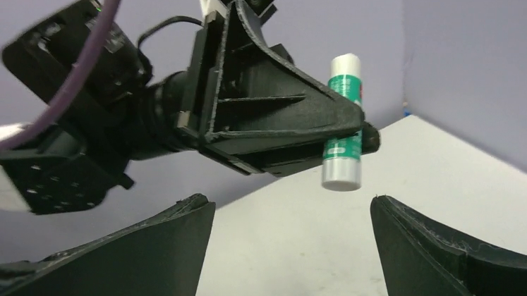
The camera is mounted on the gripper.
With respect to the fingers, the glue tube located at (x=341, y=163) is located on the right.
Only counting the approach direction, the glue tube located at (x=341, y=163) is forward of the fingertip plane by 13 mm.
